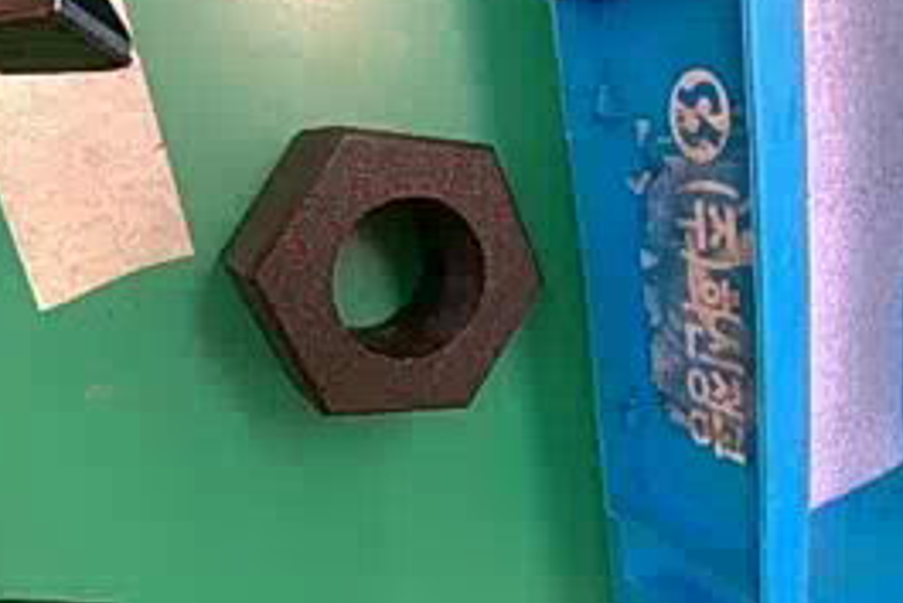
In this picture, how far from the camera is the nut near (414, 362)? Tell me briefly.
The distance between the lens and the nut near (414, 362) is 23.4 centimetres.
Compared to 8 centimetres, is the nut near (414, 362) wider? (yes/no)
yes
